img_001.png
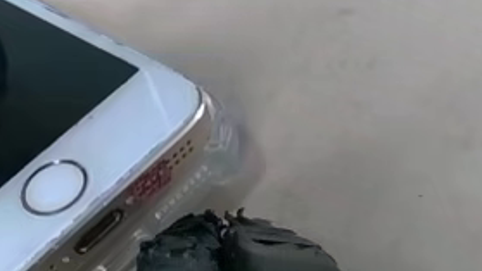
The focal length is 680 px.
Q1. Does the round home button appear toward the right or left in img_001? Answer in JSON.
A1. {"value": "left"}

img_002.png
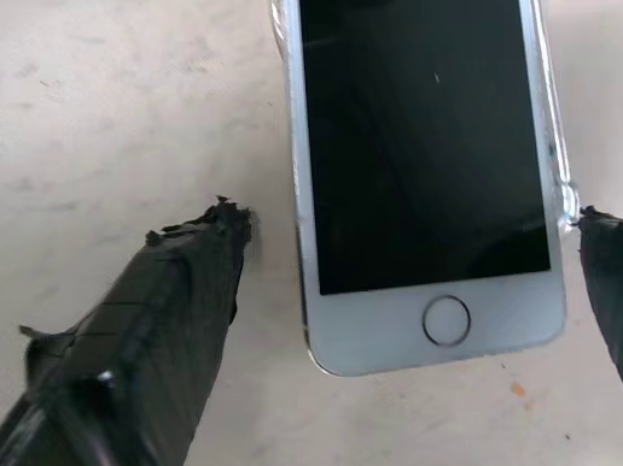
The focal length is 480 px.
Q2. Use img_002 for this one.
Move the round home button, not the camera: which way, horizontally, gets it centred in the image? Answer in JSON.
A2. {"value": "left"}

